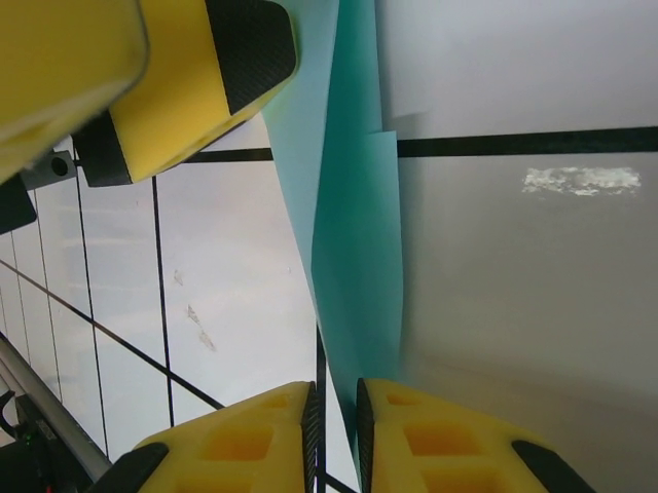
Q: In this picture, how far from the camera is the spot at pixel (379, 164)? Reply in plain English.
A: It's roughly 9.5 cm from the lens.
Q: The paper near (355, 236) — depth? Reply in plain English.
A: Looks like 10.3 cm.
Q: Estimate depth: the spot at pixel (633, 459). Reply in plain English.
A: 7.2 cm from the camera.
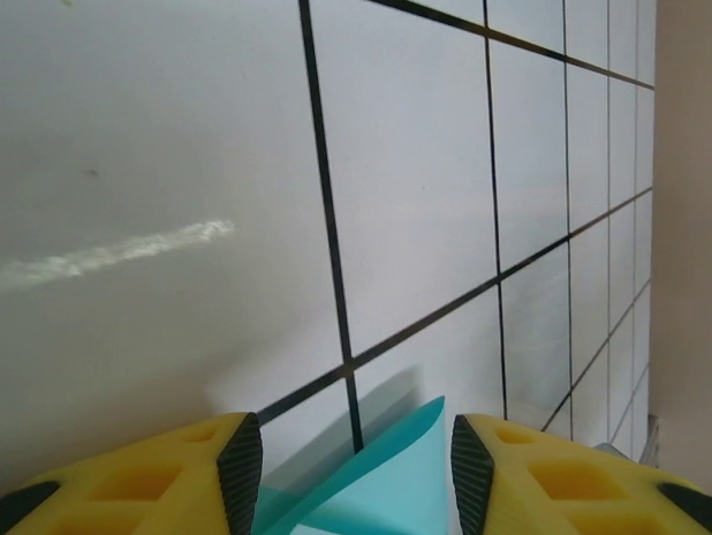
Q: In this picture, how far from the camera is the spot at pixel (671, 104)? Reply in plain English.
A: It's roughly 50.1 cm from the lens.
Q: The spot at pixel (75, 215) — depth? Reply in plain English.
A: Looks like 7.3 cm.
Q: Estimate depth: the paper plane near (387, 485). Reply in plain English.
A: 12.9 cm from the camera.
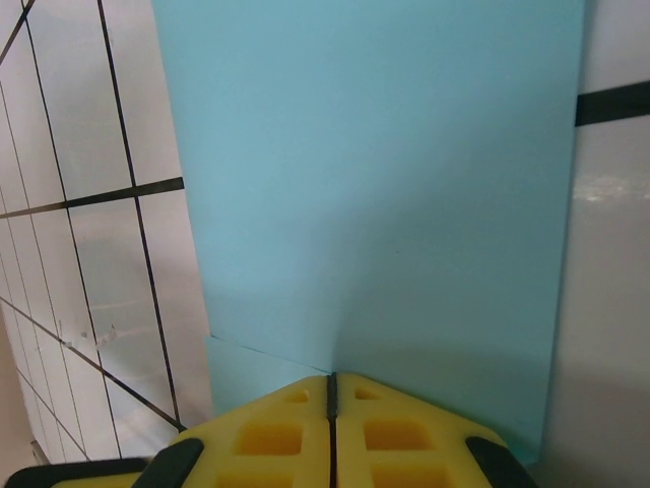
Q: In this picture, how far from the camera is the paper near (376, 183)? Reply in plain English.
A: It's roughly 7.6 cm from the lens.
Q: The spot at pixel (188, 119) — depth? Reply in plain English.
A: Looks like 11.6 cm.
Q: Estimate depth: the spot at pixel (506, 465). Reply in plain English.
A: 5.5 cm from the camera.
